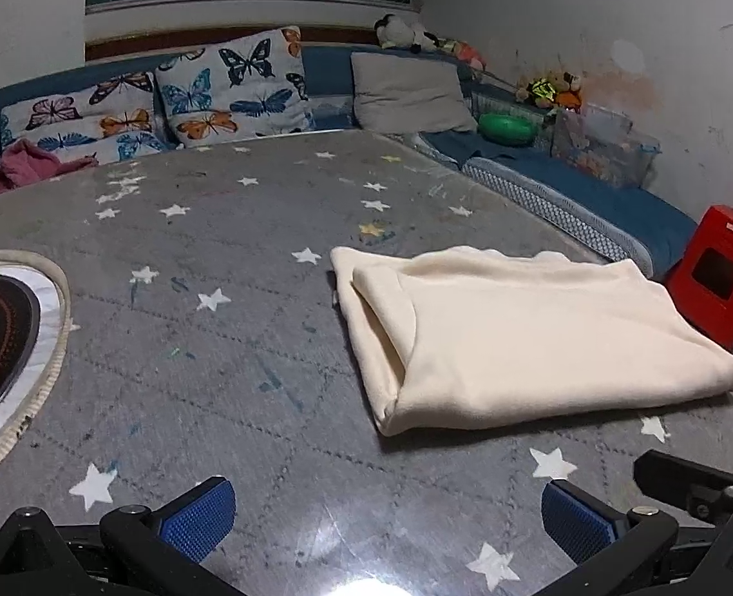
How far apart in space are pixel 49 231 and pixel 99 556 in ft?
1.378

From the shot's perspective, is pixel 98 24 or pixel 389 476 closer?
pixel 389 476

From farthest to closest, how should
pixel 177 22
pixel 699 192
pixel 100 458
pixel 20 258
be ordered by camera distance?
pixel 177 22
pixel 699 192
pixel 20 258
pixel 100 458

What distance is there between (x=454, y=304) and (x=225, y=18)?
248.8 centimetres

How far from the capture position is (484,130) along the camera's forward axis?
212.2 centimetres

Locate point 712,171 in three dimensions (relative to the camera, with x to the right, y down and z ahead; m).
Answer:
(1.435, -0.597, 1.580)

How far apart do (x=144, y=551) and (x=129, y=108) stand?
73.86 inches

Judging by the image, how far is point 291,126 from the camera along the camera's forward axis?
1.907 meters

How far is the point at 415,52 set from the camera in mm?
2276

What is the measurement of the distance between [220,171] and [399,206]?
0.216 m

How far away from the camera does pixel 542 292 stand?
1.074 feet

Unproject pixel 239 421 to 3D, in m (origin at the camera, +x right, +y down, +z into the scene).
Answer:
(-0.064, 0.060, 0.228)

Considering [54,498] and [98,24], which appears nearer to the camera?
[54,498]

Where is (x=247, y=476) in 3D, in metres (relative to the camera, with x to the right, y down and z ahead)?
(-0.055, 0.079, 0.200)

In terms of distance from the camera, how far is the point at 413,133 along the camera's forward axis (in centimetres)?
207.0

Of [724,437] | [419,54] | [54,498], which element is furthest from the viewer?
[419,54]

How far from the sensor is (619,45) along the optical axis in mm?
1786

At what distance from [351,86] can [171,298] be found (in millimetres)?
2069

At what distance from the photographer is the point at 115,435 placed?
0.687 feet

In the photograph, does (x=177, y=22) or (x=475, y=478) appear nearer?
(x=475, y=478)

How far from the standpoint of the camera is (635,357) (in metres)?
0.269

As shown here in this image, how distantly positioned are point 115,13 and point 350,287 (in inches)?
93.78

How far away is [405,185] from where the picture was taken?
533 millimetres
